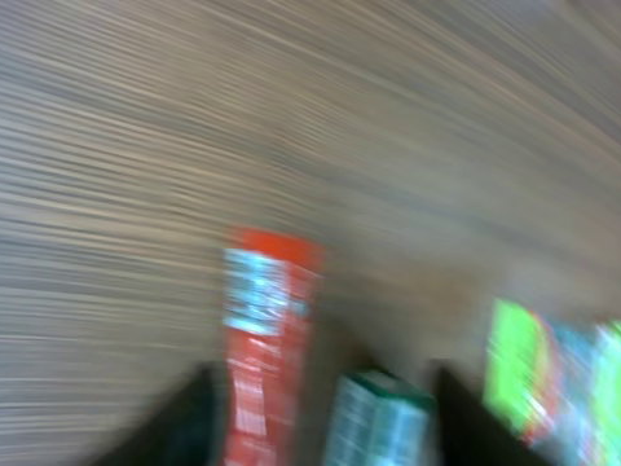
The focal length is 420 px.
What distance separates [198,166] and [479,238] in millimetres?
169

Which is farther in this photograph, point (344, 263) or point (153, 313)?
point (344, 263)

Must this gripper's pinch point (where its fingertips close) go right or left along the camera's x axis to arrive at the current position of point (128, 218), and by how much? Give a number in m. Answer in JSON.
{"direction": "left", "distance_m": 0.072}

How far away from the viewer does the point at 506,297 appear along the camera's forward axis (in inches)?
10.48

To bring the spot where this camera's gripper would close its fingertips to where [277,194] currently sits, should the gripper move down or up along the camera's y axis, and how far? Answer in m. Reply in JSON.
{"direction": "up", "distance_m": 0.051}

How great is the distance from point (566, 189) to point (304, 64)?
0.692 ft

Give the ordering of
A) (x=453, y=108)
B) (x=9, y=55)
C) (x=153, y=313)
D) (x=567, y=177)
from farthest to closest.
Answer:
(x=567, y=177) > (x=453, y=108) > (x=153, y=313) > (x=9, y=55)

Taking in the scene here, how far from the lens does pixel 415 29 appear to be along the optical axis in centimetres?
21.6

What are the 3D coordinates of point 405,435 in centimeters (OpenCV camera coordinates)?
(4.3, 9.2, 18.7)

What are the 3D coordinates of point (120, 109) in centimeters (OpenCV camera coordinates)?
(-7.0, -4.6, 15.8)

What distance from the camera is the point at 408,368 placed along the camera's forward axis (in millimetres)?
233

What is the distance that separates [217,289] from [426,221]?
0.389 feet

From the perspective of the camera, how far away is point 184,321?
0.175 m

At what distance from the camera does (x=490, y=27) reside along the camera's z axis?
24.1cm

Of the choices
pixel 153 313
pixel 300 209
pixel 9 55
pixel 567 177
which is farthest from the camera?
pixel 567 177

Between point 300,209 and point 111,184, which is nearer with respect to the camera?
point 111,184

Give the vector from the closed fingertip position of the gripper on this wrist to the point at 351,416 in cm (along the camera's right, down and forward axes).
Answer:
(1.7, 5.5, 10.8)

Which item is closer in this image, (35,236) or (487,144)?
(35,236)

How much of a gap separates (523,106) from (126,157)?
0.232 m

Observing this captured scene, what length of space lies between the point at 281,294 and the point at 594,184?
0.853ft

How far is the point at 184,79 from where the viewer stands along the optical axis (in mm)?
167

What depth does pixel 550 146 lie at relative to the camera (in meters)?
0.275

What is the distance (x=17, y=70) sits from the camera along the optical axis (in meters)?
0.143

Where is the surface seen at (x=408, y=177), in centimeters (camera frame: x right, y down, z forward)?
(5.2, -2.9, 22.2)

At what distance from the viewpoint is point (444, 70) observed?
22.7 centimetres

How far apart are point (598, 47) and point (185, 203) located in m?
0.310

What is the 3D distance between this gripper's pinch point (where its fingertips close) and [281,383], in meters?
0.105
